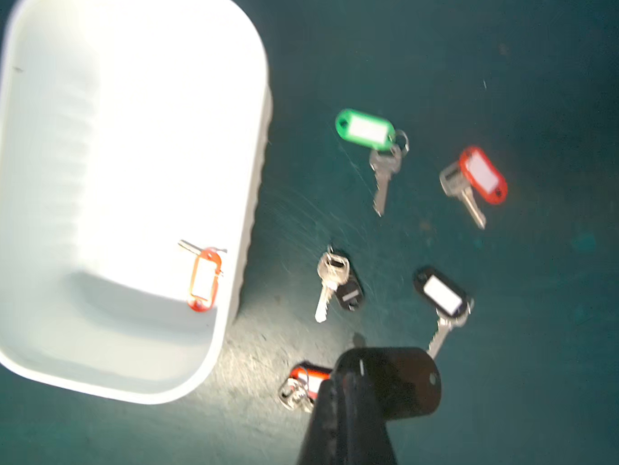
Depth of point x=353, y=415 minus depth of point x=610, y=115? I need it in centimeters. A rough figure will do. -16 centimeters
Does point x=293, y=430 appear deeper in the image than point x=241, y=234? yes
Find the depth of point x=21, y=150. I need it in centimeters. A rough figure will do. 21 centimeters
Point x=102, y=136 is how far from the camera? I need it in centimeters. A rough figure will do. 26 centimeters
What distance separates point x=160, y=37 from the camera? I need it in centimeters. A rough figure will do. 23 centimeters
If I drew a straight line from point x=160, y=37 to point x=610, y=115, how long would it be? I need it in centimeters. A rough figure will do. 36 centimeters
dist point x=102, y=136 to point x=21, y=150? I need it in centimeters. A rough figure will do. 6 centimeters
